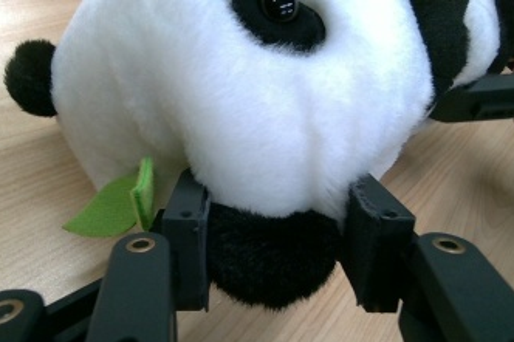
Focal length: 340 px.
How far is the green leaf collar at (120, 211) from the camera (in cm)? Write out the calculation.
Actual span ≈ 1.8 cm
Edges: (104, 188), (130, 226)
Apparent span = sqrt((130 - 104)^2 + (226 - 188)^2) = 46 px
Depth = focal length * actual span / apparent span = 340 * 1.8 / 46 = 13.3 cm
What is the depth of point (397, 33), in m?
0.093
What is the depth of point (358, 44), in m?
0.091
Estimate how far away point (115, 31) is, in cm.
9.5
